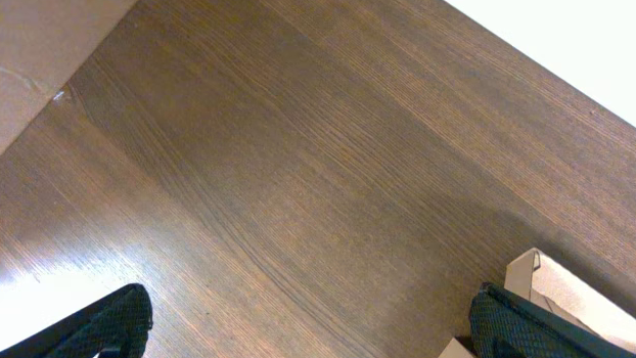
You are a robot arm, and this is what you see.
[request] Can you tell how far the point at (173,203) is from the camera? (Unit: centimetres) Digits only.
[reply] 43
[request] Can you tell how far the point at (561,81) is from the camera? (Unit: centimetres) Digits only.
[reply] 41
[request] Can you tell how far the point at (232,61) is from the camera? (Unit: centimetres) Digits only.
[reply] 45
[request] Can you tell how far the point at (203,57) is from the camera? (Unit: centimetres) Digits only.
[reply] 46
